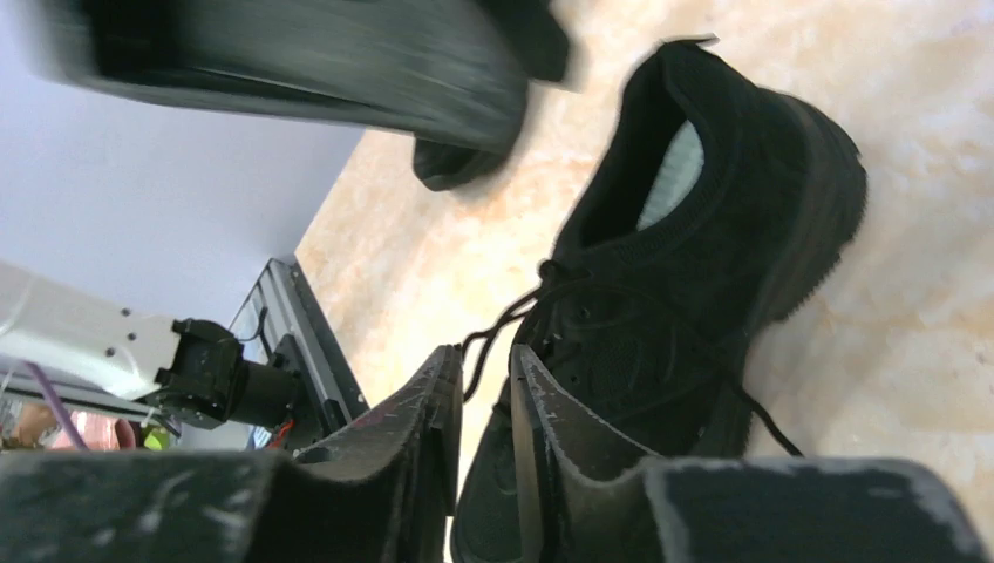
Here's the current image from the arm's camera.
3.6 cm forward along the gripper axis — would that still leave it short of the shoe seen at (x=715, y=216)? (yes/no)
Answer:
Yes.
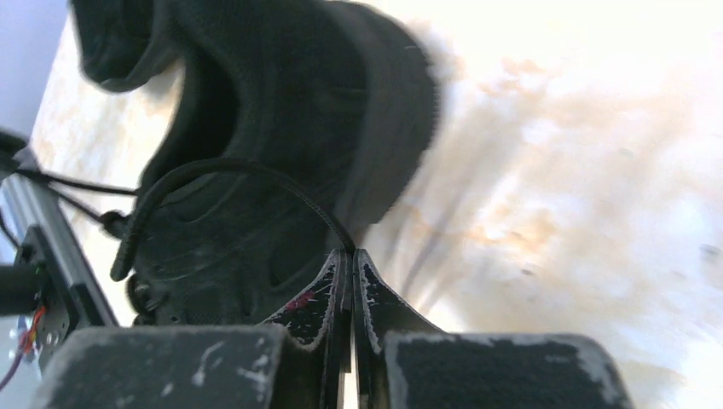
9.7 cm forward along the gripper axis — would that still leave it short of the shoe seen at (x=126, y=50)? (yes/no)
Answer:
Yes.
